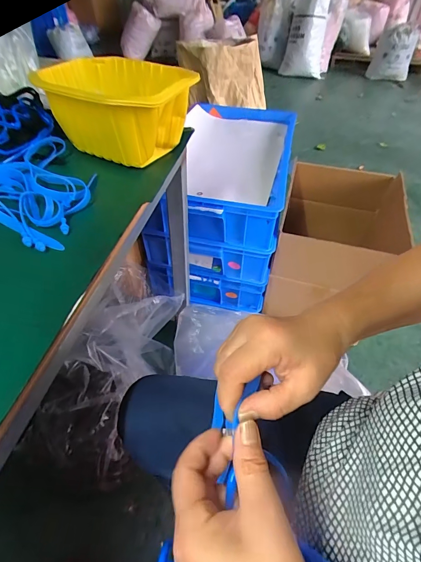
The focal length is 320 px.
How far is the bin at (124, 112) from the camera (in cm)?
52.3
